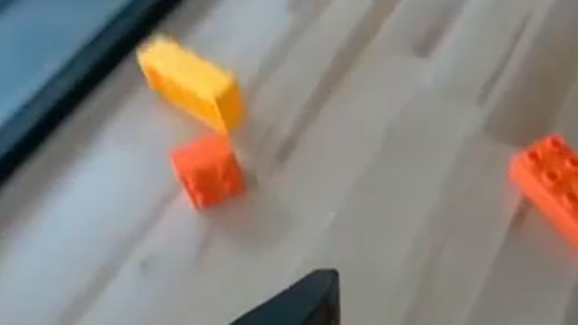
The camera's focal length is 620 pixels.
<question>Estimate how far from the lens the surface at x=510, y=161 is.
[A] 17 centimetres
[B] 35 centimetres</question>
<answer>B</answer>
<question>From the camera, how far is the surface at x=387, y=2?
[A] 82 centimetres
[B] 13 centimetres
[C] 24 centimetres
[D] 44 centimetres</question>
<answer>D</answer>
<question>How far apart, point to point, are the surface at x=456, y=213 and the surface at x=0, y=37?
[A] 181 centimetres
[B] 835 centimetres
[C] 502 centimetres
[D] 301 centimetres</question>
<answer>A</answer>
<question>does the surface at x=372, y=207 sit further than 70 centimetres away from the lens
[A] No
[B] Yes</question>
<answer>A</answer>
